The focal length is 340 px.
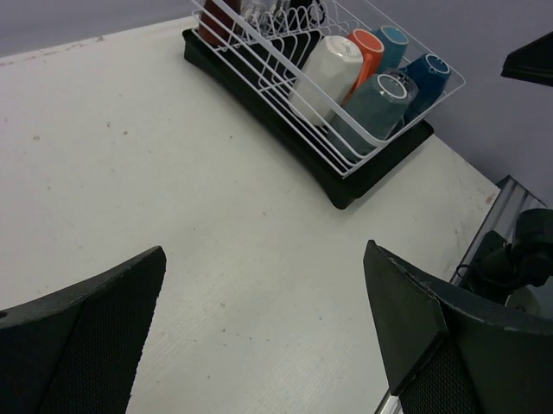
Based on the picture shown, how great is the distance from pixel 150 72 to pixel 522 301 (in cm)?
72.4

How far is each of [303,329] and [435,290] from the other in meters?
0.339

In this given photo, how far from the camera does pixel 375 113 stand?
0.457 meters

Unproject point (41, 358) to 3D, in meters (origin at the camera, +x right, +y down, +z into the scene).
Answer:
(-0.055, 0.034, 0.076)

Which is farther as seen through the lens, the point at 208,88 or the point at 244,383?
the point at 208,88

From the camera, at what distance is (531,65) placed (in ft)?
0.979

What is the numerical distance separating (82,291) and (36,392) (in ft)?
0.096

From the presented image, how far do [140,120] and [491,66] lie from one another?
0.654 m

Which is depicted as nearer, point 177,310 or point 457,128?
point 177,310

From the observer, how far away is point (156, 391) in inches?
13.10

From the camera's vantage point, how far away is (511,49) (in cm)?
61.6

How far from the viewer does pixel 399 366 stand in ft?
0.365

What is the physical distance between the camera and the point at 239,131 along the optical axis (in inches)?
21.82

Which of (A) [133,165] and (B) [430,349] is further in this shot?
(A) [133,165]

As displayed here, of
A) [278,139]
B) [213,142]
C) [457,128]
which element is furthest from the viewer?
[457,128]

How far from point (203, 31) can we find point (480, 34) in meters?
0.518

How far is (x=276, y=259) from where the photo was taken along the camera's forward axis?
0.453 metres

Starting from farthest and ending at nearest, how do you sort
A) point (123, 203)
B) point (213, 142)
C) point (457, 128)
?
point (457, 128) > point (213, 142) > point (123, 203)

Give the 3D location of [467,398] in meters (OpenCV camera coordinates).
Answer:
(0.044, 0.045, 0.079)

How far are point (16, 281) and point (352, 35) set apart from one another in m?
0.550

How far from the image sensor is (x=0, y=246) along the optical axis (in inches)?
14.03

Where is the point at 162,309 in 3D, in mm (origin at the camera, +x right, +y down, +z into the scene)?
(-133, 111, 374)

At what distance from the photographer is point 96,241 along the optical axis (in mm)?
391
